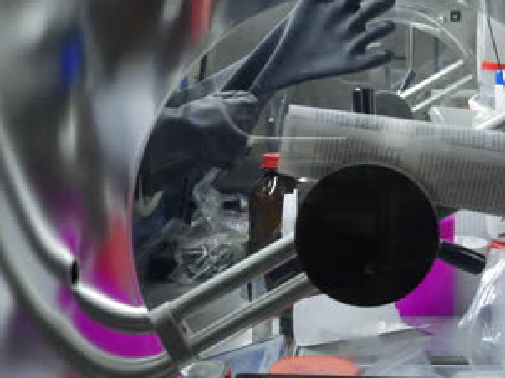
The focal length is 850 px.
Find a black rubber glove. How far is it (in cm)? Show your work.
Pixel: (326, 40)
Edges: (249, 89), (395, 0)
Size in pixels = √((395 - 249)² + (89 - 0)²) = 171 px
Actual size ≈ 23.0 cm
Distance = focal length × actual size / size in pixels = 850 × 23.0 / 171 = 114.3 cm
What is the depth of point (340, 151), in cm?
100.3
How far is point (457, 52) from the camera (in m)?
1.256
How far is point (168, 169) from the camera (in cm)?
108.7
